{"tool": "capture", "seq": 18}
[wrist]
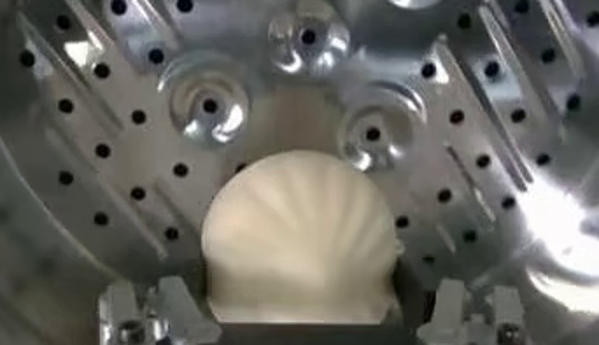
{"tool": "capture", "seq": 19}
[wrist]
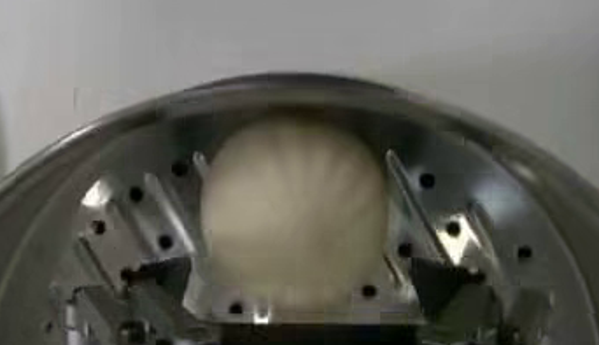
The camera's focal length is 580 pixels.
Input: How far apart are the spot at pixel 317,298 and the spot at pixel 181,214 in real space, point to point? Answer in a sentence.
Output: Measured in 3D, the distance from the spot at pixel 317,298 to the spot at pixel 181,214 is 7.6 cm.
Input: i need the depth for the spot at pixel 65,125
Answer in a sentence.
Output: The spot at pixel 65,125 has a depth from the camera of 39.4 cm.
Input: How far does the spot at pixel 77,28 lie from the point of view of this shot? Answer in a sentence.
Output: The spot at pixel 77,28 sits 38.1 cm from the camera.
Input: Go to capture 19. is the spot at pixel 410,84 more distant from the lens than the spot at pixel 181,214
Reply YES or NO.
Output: YES
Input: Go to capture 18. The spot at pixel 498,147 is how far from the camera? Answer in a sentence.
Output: Along the camera's viewing axis, the spot at pixel 498,147 is 26.6 cm out.
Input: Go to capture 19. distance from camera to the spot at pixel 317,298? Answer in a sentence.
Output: The spot at pixel 317,298 appears at a camera distance of 23.3 cm.
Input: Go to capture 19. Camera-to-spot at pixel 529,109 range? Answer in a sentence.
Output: The distance between the lens and the spot at pixel 529,109 is 40.0 cm.
